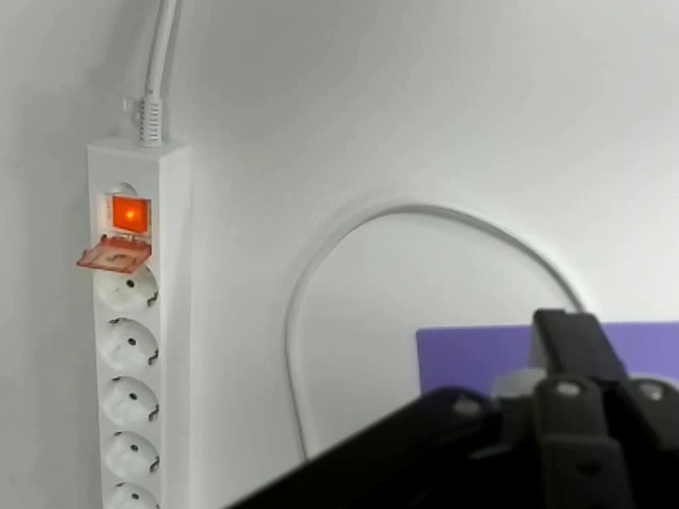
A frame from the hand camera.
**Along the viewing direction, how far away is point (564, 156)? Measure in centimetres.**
43.0cm

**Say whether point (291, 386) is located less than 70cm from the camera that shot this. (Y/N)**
Y

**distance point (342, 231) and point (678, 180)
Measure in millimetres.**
211mm

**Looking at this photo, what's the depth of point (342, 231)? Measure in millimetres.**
476mm

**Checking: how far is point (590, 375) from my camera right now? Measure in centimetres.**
13.0cm

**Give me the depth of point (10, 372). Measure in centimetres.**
56.7cm

